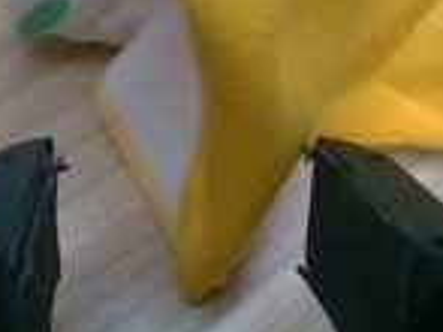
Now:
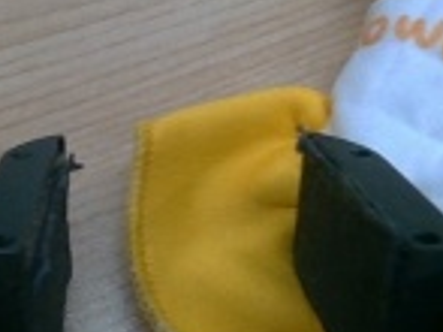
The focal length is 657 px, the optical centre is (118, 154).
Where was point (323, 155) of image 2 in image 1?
on the gripper
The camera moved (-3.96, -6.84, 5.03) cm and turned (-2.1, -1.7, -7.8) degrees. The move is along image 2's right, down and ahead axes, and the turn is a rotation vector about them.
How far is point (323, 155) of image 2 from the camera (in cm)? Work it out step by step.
Same point in image 1: it moves with the camera, so can't triangulate
Depth by eye ~ 8.6 cm
